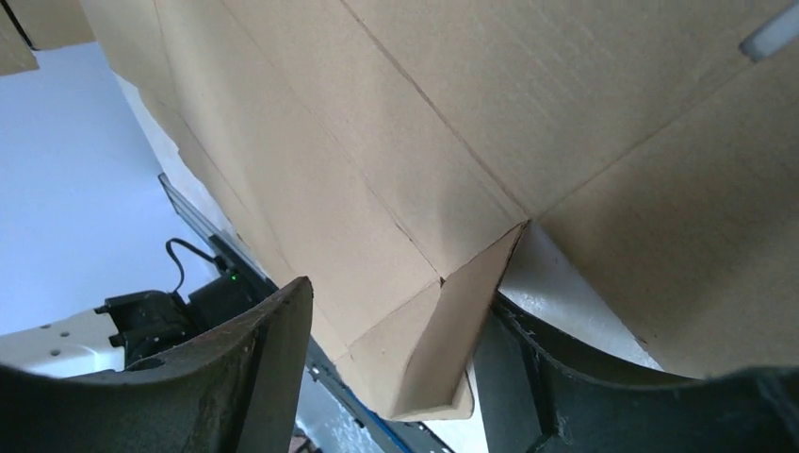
Question: Am I to the right of the cardboard at x=51, y=19, meaning I should slide left?
Answer: yes

Question: Robot self-check: advance 20cm in gripper direction; still short of the cardboard at x=51, y=19?
Answer: yes

